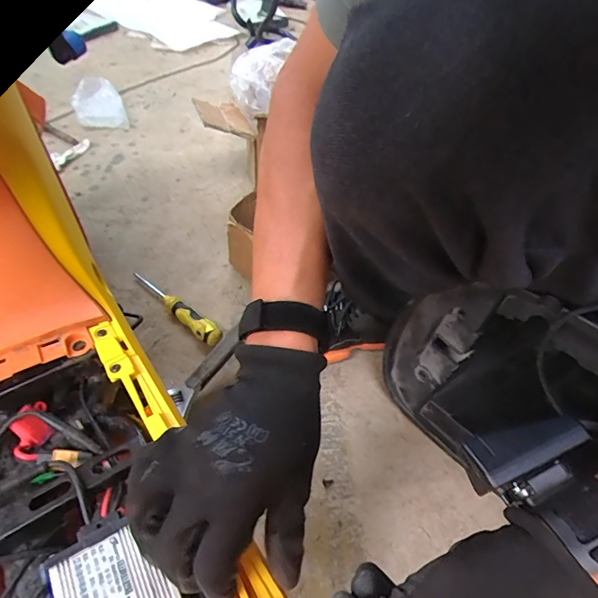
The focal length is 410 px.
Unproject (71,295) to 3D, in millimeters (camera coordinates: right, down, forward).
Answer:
(-218, -3, 389)

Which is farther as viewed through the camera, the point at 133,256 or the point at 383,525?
the point at 133,256

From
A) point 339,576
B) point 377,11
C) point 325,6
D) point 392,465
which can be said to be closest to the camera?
point 377,11

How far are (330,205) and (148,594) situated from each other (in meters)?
0.263

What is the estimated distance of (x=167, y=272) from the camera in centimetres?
69.7

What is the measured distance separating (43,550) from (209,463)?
0.536ft

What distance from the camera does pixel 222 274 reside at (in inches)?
27.02

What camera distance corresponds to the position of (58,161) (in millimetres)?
855

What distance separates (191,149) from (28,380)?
729 millimetres

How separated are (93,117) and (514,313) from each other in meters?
1.031

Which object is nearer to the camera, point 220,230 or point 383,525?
point 383,525

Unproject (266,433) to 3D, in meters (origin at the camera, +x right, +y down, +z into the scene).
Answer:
(-0.020, 0.081, 0.244)

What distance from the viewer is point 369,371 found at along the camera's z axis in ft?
1.886

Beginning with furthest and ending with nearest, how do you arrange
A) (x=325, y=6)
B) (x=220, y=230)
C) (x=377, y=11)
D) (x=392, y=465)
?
(x=220, y=230), (x=392, y=465), (x=325, y=6), (x=377, y=11)

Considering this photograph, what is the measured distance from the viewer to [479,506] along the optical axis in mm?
457

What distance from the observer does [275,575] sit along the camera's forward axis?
252 millimetres

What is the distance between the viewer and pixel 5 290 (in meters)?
0.359

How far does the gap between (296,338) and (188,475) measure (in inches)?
4.12

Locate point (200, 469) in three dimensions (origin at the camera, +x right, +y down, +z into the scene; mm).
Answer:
(-56, 98, 232)

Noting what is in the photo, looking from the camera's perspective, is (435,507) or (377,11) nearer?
(377,11)

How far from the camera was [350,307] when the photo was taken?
1.674ft

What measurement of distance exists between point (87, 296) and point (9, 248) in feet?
0.244

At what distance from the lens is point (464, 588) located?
19.4 centimetres
